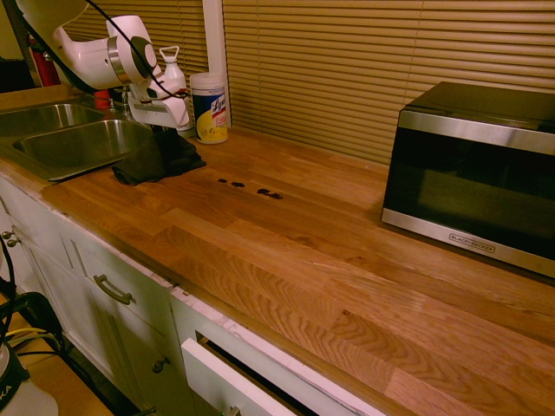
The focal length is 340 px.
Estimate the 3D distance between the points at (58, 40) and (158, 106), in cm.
26.1
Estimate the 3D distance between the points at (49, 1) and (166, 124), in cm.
38.5
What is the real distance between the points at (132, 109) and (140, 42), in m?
0.256
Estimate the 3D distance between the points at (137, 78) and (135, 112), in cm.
21.3
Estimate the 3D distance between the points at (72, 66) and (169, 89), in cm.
19.9
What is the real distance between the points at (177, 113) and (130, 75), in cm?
13.5
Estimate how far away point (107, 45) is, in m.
0.690
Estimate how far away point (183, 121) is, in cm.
83.8
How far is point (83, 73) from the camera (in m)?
0.693
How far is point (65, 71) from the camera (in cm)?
67.9
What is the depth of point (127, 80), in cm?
72.3
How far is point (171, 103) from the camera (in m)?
0.809
